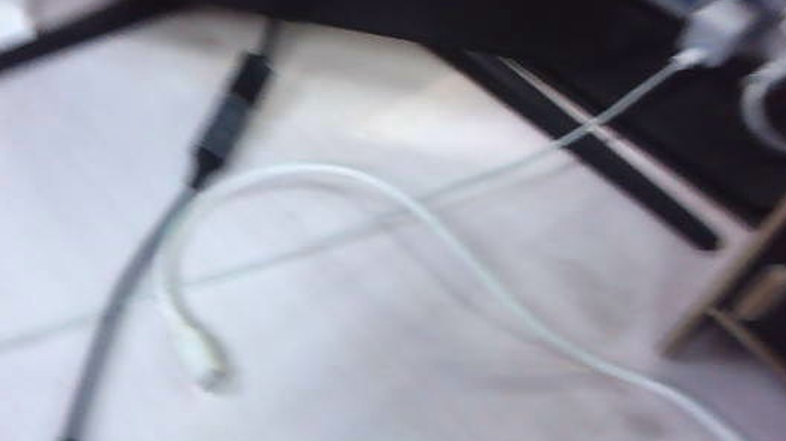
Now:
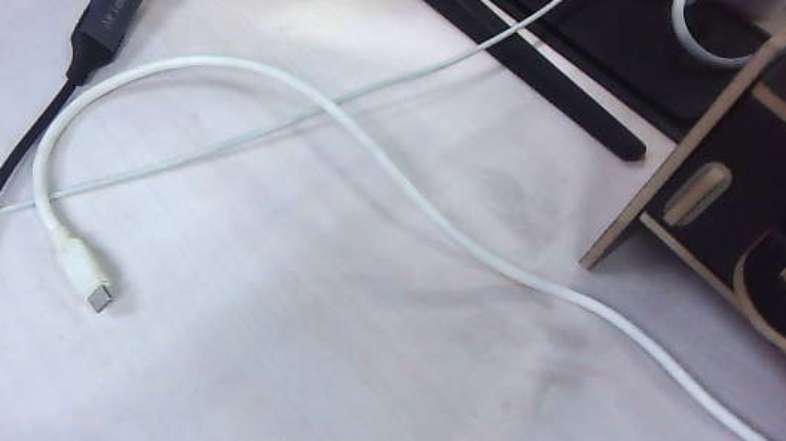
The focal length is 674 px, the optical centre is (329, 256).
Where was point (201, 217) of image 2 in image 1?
[297, 306]
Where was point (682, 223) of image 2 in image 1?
[751, 318]
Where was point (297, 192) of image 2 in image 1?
[383, 283]
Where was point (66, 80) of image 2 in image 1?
[181, 186]
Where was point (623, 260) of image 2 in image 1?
[696, 348]
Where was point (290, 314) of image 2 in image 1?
[377, 397]
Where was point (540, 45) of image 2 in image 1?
[611, 140]
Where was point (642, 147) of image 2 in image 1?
[713, 238]
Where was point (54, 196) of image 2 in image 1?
[171, 288]
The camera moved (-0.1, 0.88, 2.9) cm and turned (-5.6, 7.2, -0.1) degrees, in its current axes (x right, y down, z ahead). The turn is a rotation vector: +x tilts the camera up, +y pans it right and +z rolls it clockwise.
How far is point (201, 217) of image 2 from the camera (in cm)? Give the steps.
Same point in image 1: (297, 306)
Lens distortion: small
Corrected for the turn = (297, 306) rotated by (5.6, -7.2, 0.1) degrees = (211, 240)
Parallax in y = 240 - 217 = 23 px
Pixels from centre = 240 - 256 = -16 px
Depth = (focal length * move down - pixels from centre * move ahead) / parallax = (674 * 0.88 - (-16) * 2.9) / 23 = (593.12 - (-46.4)) / 23 = 639.52 / 23 = 27.8 cm
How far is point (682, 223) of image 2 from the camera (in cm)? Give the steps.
Same point in image 1: (751, 318)
Lens distortion: small
Corrected for the turn = (751, 318) rotated by (5.6, -7.2, 0.1) degrees = (640, 251)
Parallax in x = 640 - 682 = -42 px
Pixels from centre = 640 - 329 = 311 px
Depth = (focal length * move right - pixels from centre * move ahead) / parallax = (674 * (-0.1) - 311 * 2.9) / (-42) = (-67.4 - 901.9) / (-42) = -969.3 / (-42) = 23.1 cm
